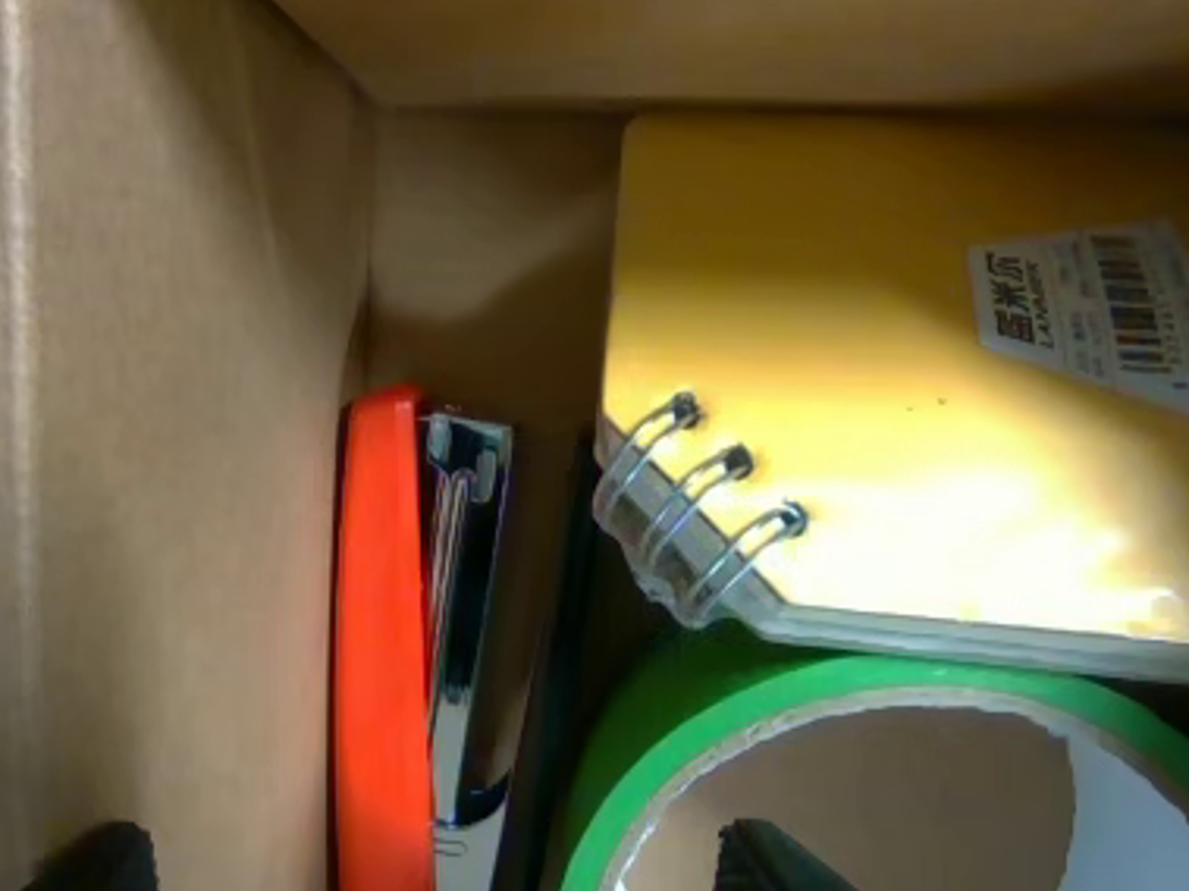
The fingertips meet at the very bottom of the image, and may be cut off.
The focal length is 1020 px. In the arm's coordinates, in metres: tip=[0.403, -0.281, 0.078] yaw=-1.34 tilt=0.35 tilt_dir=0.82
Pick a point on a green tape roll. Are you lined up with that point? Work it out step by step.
Green tape roll: pixel (719, 694)
Going straight down, the gripper lands at: (526, 646)
Offset right in the image: about 0.028 m
Offset up in the image: about 0.007 m (measured in the arm's xy plane; from this camera angle, the point appears below the landing spot)
Image right, in the arm's axes = (cos(yaw), sin(yaw)) = (cos(-1.34), sin(-1.34)) = (0.229, -0.973)
Image up, in the arm's axes = (-sin(yaw), cos(yaw)) = (0.973, 0.229)
Move = offset right * image right + offset up * image up = 0.028 * (0.229, -0.973) + 0.007 * (0.973, 0.229) = (0.013, -0.026) m
Goal = tip + move = (0.403, -0.281) + (0.013, -0.026) = (0.416, -0.307) m
Length of the move = sqrt(0.013^2 + (-0.026)^2) = 0.029 m
Lined up (within 0.02 m)? 0.029 >= 0.02, so no
